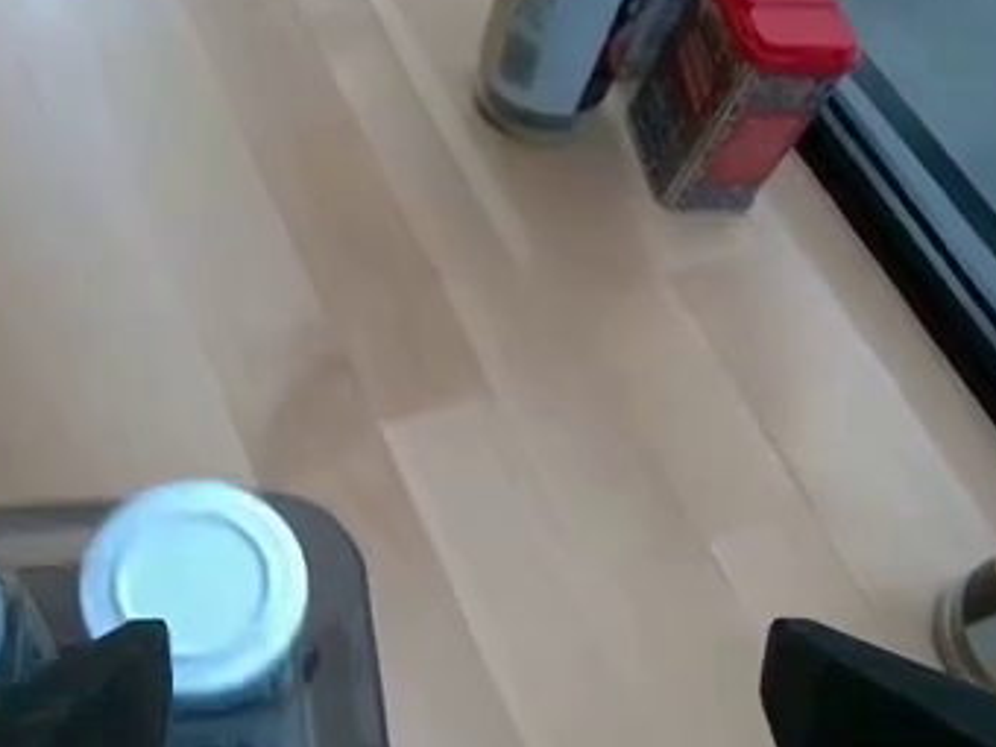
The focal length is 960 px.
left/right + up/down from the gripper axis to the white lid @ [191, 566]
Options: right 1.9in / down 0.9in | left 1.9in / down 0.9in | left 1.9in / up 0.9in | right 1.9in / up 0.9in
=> left 1.9in / down 0.9in
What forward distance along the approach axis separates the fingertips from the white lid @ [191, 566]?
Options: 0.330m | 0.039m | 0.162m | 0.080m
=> 0.080m
